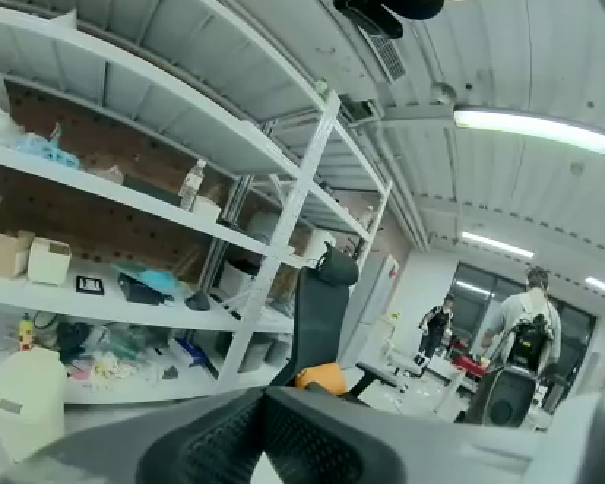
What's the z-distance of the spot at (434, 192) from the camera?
3.16 meters
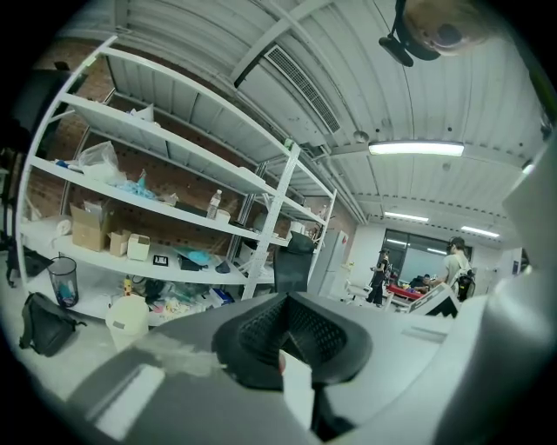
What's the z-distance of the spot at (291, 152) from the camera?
1.16 meters
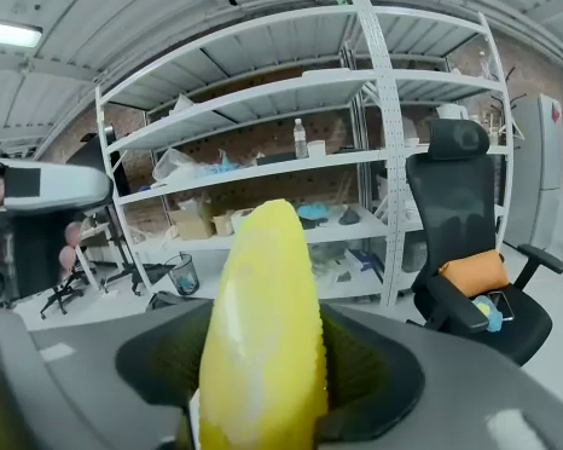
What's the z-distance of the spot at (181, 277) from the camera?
1.23 meters
